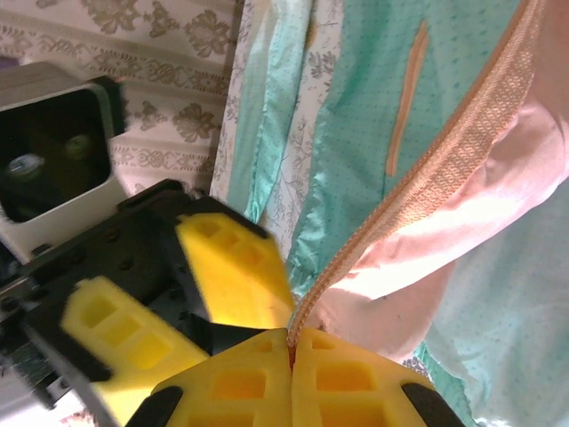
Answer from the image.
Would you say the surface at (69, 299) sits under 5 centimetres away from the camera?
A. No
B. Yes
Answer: A.
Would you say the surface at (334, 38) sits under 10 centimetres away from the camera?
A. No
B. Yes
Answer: A.
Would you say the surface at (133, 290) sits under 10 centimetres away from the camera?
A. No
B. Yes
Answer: A.
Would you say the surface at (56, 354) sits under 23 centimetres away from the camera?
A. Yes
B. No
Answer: A.
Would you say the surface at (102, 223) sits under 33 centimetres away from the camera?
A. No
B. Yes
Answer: B.
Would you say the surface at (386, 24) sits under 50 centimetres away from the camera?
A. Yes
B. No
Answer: A.
